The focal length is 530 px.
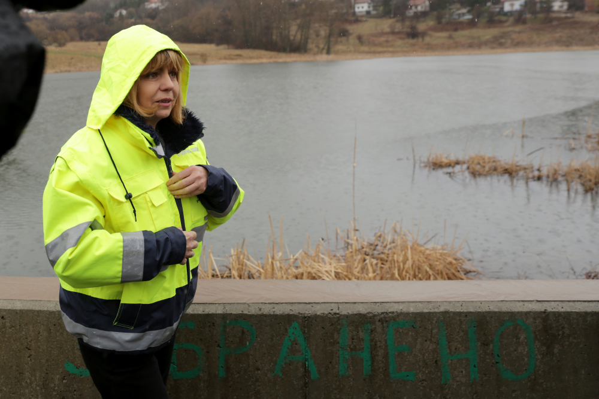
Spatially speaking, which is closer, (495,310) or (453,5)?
(495,310)

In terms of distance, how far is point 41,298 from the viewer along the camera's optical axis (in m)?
2.20

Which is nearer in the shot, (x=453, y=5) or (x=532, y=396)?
(x=532, y=396)

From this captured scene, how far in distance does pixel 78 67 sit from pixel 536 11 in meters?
20.9

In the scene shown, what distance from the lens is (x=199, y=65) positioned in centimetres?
1808

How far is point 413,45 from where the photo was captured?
25297mm

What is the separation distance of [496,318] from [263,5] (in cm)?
1740

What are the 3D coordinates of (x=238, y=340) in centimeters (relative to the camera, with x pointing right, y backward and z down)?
(-25, -218, 57)

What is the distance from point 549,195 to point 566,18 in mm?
24597

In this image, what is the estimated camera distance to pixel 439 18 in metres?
24.2

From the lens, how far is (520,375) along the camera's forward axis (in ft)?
7.10

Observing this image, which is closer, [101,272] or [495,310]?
[101,272]

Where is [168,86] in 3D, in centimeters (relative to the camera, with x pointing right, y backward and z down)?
(-39, -158, -33)

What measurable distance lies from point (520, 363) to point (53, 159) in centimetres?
720

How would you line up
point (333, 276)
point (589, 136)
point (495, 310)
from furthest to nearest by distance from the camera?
point (589, 136) → point (333, 276) → point (495, 310)

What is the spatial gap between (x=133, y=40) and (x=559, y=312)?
1.87 meters

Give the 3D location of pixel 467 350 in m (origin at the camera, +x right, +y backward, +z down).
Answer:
(0.68, -2.16, 0.61)

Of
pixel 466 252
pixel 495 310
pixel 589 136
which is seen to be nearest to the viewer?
pixel 495 310

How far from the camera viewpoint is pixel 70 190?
1.39 meters

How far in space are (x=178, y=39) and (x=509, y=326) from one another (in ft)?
49.8

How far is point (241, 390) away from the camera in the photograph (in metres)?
2.22

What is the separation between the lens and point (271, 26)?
713 inches

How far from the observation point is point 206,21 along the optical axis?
15.4 metres
